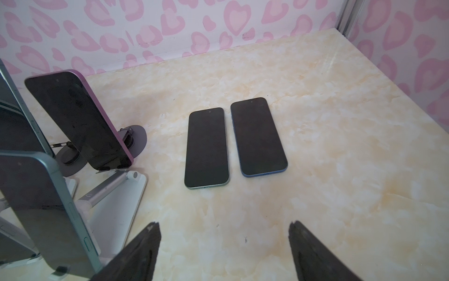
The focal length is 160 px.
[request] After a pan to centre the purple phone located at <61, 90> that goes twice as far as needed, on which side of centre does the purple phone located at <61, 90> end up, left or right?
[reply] right
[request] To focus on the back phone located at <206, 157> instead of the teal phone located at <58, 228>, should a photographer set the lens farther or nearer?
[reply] farther
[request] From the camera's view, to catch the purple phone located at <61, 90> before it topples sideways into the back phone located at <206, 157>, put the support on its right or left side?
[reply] right
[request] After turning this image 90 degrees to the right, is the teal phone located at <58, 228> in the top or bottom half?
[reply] top
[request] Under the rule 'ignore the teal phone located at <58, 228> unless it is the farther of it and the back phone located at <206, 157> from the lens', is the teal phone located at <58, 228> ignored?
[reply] yes
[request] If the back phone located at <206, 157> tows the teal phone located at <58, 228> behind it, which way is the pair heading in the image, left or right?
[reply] right
